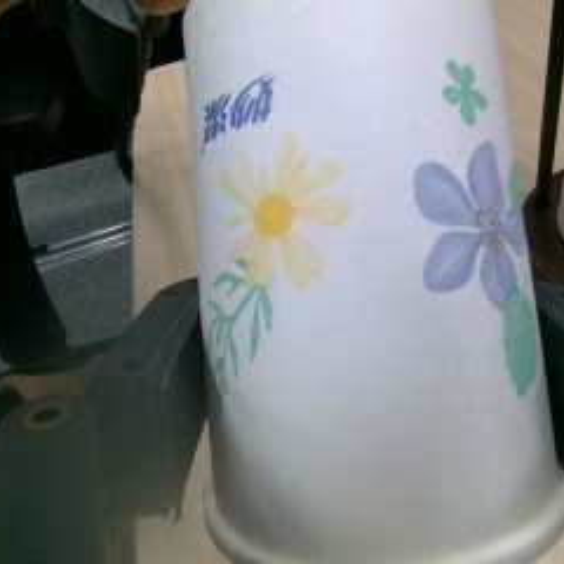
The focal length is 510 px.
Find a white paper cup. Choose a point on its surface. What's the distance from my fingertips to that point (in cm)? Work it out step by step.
Where the fingertips would meet: pixel (359, 311), depth ≈ 11.2 cm
White paper cup: pixel (386, 464), depth ≈ 5.5 cm
Ahead = object depth - fingertip depth = 5.5 - 11.2 = -5.7 cm
Right of the fingertips ≈ -0.2 cm
Down from the fingertips ≈ 1.3 cm
Straight-line distance = √(ahead² + right² + down²) = √((-5.7)² + (-0.2)² + 1.3²) = 5.8 cm
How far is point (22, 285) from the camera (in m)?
0.415
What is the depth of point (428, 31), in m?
0.061
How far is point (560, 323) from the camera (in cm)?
7.3
